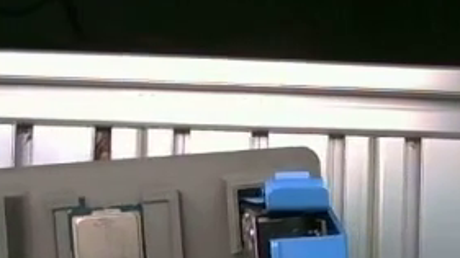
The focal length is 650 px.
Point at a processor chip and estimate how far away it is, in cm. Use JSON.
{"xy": [107, 235], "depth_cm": 31.2}
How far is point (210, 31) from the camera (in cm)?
115.6
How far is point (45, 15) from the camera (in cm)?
114.4
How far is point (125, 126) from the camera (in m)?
0.331
